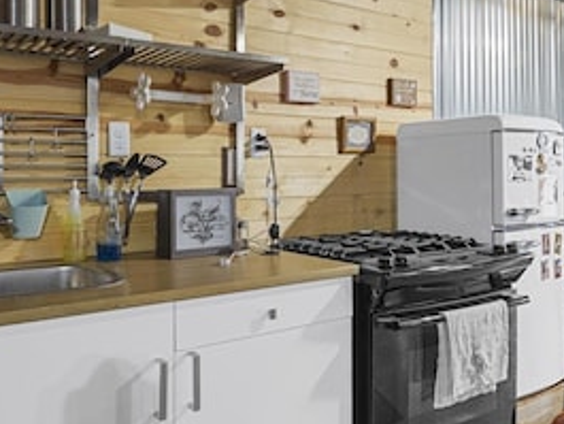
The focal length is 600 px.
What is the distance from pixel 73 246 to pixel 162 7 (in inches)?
40.0

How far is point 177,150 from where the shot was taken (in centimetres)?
240

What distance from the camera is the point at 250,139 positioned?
260cm

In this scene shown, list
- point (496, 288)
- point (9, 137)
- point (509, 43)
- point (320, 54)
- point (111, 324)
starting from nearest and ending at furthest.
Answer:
point (111, 324) → point (9, 137) → point (496, 288) → point (320, 54) → point (509, 43)

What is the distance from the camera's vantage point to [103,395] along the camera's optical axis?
4.79ft

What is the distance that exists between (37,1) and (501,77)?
287 cm

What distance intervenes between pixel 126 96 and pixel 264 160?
28.0 inches

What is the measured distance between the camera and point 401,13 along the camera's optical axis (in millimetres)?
3180

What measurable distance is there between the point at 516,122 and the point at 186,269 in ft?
5.40

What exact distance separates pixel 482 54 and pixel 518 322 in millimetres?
1693

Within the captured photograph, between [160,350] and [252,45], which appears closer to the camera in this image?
[160,350]

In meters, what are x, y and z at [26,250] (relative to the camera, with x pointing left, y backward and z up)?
(0.91, -2.02, -0.13)

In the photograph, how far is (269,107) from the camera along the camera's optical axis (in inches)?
106

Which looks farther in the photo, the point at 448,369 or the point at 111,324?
the point at 448,369

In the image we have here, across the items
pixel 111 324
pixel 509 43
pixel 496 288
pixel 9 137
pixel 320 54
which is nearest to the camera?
pixel 111 324

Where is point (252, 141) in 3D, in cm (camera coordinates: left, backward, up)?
(14, -260, 31)

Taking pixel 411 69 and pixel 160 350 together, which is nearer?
pixel 160 350

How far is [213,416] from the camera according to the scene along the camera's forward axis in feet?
5.49

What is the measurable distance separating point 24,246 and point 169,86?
0.85 meters

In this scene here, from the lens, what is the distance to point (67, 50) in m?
1.94

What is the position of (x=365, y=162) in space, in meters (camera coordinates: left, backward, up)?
(-0.40, -3.10, 0.25)

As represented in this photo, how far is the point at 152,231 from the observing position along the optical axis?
2.33 metres

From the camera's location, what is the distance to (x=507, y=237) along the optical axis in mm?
2702
